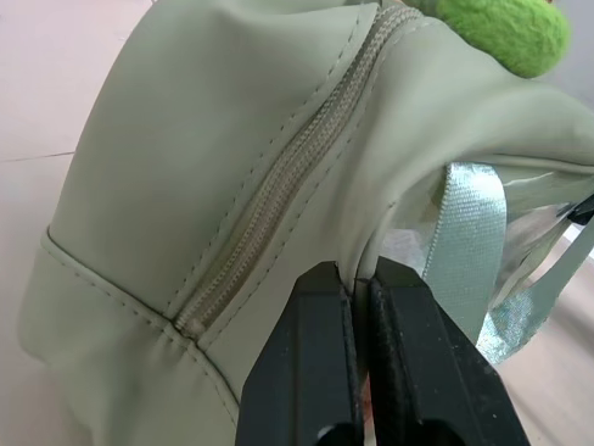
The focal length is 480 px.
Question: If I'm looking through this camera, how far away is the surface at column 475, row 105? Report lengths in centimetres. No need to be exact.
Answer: 11 centimetres.

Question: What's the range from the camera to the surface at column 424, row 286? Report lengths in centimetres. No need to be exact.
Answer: 8 centimetres.

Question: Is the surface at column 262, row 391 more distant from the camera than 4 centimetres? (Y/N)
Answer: Y.

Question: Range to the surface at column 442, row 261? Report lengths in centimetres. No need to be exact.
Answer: 11 centimetres.

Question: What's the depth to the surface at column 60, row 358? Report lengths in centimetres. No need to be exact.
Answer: 14 centimetres.

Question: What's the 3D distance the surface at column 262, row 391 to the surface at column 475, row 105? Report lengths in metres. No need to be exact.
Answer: 0.08 metres.

